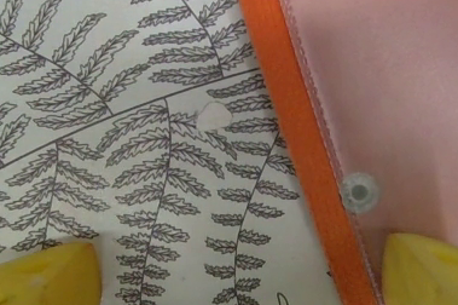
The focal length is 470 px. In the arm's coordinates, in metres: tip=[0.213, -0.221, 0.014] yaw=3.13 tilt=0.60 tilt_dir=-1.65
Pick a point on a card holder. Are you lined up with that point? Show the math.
Card holder: at (422, 36)
Spot straight below the gripper: (239, 258)
Error right in the image ~ 0.038 m
Error up in the image ~ 0.045 m
Image right, in the arm's axes = (cos(yaw), sin(yaw)) = (cos(3.13), sin(3.13)) = (-1.000, 0.012)
Image up, in the arm's axes = (-sin(yaw), cos(yaw)) = (-0.012, -1.000)
Move = error right * image right + error up * image up = 0.038 * (-1.000, 0.012) + 0.045 * (-0.012, -1.000) = (-0.039, -0.045) m
New position = tip + move = (0.213, -0.221) + (-0.039, -0.045) = (0.174, -0.266) m
Distance to move = sqrt((-0.039)**2 + (-0.045)**2) = 0.060 m
Lined up (within 0.02 m)? 0.060 >= 0.02, so no
